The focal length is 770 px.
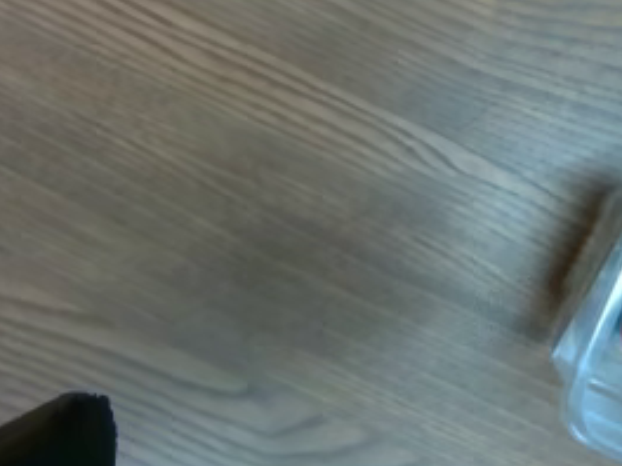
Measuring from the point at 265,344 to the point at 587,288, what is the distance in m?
0.176

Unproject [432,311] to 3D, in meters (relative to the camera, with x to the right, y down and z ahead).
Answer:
(0.066, 0.042, 0.412)

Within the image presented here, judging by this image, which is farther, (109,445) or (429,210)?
(429,210)

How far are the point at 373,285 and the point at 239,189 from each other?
0.087 metres

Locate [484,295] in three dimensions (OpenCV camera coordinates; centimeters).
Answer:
(9.4, 3.4, 40.9)

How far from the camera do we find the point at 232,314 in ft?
1.390

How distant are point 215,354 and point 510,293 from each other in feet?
0.519

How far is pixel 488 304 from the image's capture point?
40.9 cm

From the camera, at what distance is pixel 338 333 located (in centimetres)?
41.9

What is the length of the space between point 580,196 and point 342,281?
5.37 inches

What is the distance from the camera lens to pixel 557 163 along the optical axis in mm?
399

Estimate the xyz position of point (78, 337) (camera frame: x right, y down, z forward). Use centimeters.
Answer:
(-11.5, 5.3, 43.3)

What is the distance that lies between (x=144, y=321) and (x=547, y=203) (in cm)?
22.1

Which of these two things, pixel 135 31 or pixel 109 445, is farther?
pixel 135 31

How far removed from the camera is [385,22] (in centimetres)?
40.4

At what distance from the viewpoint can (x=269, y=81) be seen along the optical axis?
1.354ft

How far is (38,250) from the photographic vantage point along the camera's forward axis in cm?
43.2

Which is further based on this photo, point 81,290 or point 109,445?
point 81,290

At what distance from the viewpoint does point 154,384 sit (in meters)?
0.431

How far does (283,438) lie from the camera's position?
0.426 meters

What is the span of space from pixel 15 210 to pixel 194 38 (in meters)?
0.126
